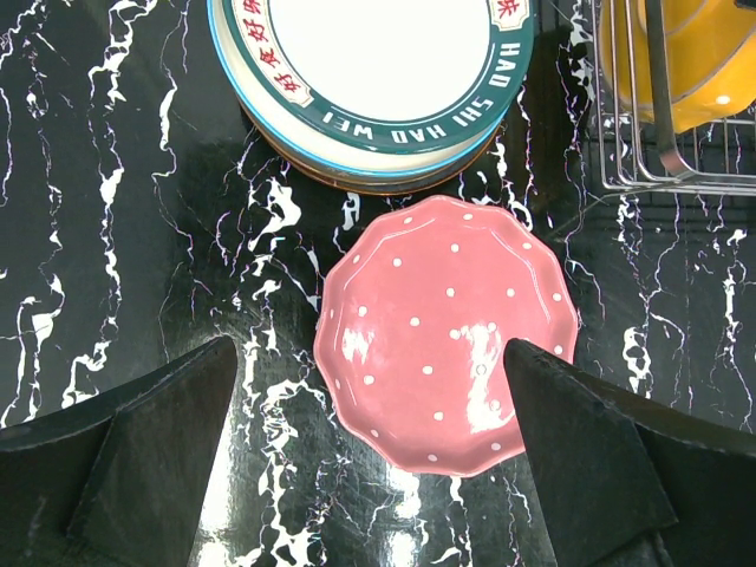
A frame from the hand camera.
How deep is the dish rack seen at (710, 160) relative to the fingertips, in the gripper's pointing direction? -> approximately 27.8 centimetres
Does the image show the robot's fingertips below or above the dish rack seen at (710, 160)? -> below
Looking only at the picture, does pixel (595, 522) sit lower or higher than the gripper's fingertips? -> lower
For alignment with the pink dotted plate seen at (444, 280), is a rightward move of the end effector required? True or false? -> true
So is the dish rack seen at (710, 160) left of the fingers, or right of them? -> right
